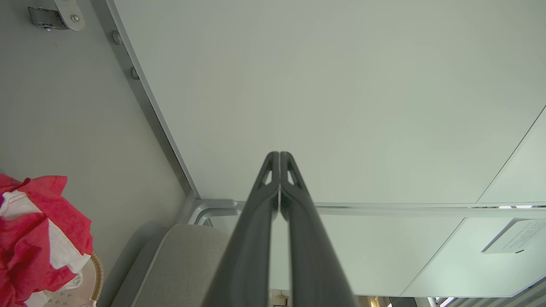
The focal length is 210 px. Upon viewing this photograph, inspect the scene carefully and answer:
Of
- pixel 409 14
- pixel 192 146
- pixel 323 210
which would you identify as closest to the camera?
pixel 409 14

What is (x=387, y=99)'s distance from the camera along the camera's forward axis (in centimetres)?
54.0

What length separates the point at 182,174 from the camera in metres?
0.905

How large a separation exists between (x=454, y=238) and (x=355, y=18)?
983mm

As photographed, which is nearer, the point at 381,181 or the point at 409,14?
the point at 409,14

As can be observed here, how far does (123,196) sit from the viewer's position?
1.956ft

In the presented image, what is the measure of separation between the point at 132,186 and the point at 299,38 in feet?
2.106

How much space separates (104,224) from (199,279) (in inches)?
11.46

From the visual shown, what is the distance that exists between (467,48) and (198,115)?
2.306ft

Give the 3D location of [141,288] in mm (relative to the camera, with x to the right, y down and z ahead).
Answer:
(-337, 363, 509)

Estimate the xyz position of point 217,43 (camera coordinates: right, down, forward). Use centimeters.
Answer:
(-13.7, -25.2, 50.8)

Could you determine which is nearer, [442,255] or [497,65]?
[497,65]

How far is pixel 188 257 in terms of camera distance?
56.8 cm

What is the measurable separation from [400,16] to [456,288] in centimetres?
146.7

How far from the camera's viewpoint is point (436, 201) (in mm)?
747

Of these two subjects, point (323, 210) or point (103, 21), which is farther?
point (323, 210)

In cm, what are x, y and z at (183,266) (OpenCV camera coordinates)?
(-24.3, 32.5, 55.0)

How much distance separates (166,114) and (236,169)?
0.298 meters

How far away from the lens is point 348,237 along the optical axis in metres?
0.922

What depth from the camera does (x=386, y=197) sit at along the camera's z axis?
76.2 centimetres

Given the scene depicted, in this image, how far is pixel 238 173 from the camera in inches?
30.53

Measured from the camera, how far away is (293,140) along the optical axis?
2.162 feet

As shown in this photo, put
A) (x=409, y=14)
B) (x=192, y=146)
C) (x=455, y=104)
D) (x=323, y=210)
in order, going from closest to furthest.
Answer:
1. (x=409, y=14)
2. (x=455, y=104)
3. (x=192, y=146)
4. (x=323, y=210)
